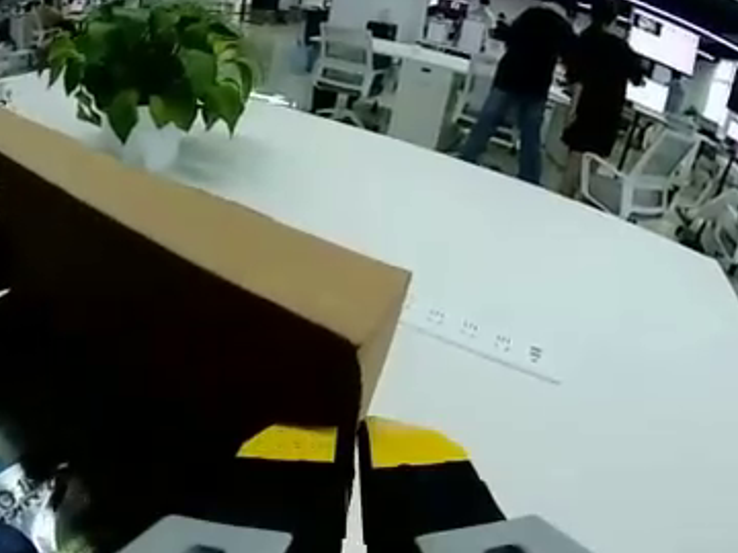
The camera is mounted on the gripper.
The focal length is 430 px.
[INFO] point (x=441, y=324)/point (x=302, y=183) farther from lens: point (x=302, y=183)
[INFO] point (x=698, y=347)-point (x=704, y=216) closer to camera: point (x=698, y=347)
[INFO] point (x=558, y=115) camera range: 262.4 cm
[INFO] depth of point (x=579, y=275): 63.5 cm
[INFO] point (x=687, y=222) distance from viewpoint: 272.6 cm
[INFO] d(point (x=441, y=324), point (x=704, y=216)): 300.2 cm
